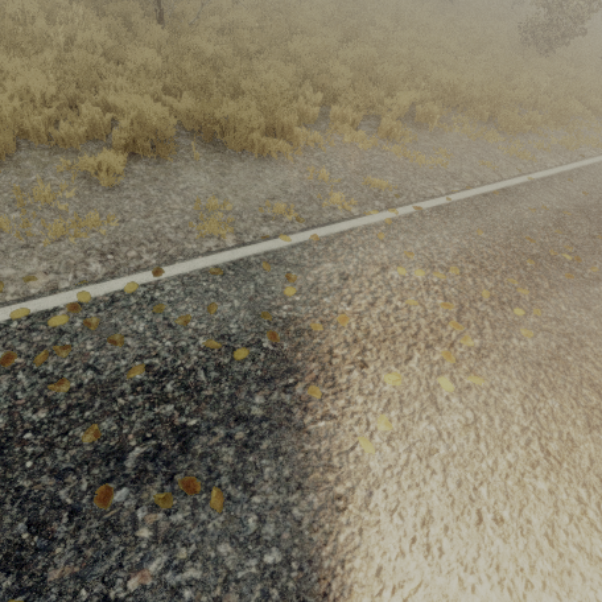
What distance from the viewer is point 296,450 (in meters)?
3.11

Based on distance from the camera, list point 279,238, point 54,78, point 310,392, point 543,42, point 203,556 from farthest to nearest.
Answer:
1. point 543,42
2. point 54,78
3. point 279,238
4. point 310,392
5. point 203,556

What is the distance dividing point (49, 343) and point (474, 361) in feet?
12.4

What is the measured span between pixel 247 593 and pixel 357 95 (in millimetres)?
8683

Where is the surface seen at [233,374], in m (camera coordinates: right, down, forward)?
(-0.56, 0.61, 3.50)

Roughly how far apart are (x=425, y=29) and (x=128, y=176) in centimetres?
1354

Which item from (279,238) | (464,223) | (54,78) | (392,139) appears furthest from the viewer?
(392,139)

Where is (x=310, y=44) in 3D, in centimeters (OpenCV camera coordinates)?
(26, -664, 1098)

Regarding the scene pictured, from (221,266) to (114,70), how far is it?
217 inches

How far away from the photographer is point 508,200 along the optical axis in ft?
22.9

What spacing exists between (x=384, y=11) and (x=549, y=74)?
654 cm

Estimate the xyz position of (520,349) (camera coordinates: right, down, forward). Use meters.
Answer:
(2.30, 0.50, 4.36)

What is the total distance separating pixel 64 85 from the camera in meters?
7.31

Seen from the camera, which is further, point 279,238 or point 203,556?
point 279,238

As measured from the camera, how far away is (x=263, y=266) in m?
4.58

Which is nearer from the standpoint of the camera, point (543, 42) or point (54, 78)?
point (54, 78)

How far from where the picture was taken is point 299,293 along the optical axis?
4.37 metres

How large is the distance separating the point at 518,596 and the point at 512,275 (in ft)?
12.2

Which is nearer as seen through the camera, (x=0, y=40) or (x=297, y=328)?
(x=297, y=328)

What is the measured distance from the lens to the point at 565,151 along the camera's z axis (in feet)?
32.4

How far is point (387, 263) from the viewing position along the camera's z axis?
5.04m

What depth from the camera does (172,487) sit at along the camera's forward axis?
277cm

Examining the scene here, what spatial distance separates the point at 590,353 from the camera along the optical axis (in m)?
4.53
